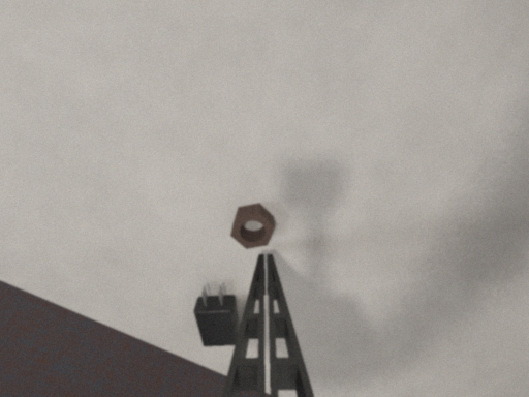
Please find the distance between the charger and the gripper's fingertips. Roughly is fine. Roughly 68 mm
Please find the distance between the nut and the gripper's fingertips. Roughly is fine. Roughly 20 mm
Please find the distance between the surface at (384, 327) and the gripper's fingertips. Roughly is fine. Roughly 141 mm
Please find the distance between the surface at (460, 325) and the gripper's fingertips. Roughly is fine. Roughly 197 mm
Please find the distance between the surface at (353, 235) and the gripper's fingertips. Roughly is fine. Roughly 65 mm
